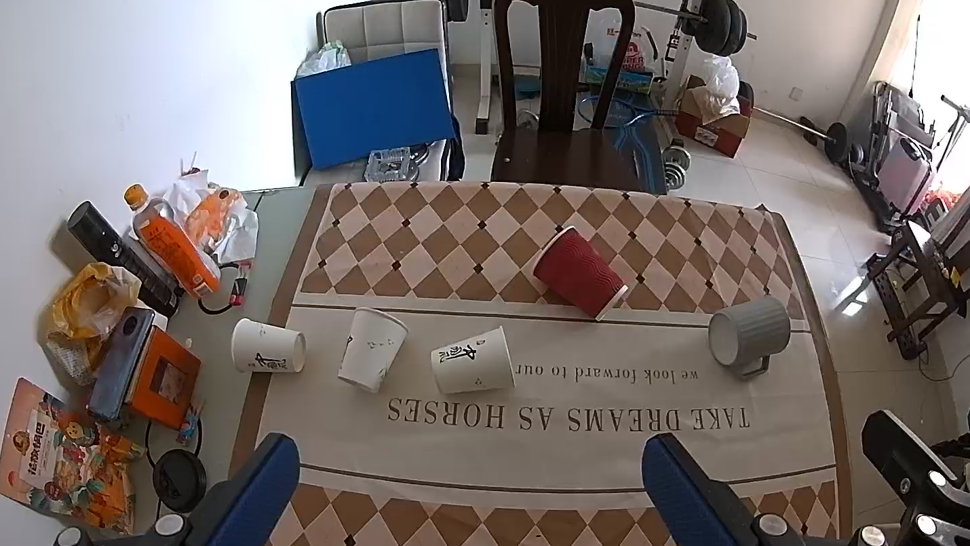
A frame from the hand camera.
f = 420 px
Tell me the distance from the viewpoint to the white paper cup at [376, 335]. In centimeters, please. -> 49 cm
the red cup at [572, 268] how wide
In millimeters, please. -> 74 mm
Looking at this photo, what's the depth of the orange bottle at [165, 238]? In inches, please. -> 19 in
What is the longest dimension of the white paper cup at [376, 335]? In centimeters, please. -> 9 cm
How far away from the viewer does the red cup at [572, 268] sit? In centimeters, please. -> 52 cm
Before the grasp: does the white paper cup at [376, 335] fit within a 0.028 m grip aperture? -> nope
